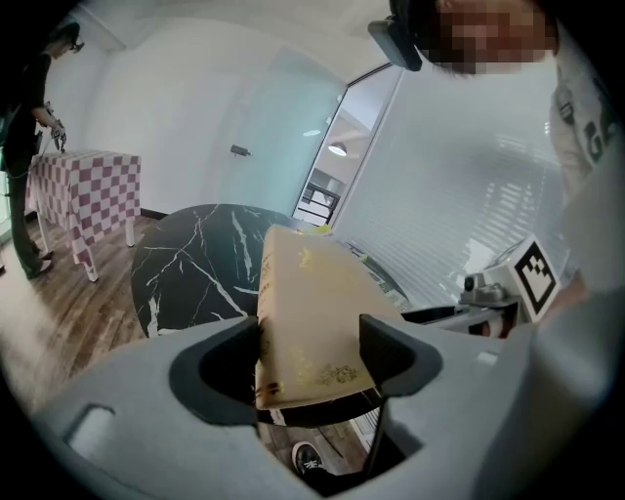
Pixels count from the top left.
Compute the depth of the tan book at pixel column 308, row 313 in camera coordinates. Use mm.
roughly 98mm

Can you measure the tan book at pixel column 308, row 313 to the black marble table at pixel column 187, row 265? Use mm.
roughly 241mm

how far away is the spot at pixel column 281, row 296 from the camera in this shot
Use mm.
roughly 101mm

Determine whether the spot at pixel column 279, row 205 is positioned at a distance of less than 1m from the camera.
no

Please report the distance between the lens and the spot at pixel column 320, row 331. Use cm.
roughly 9.2cm

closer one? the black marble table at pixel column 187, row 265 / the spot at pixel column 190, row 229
the black marble table at pixel column 187, row 265

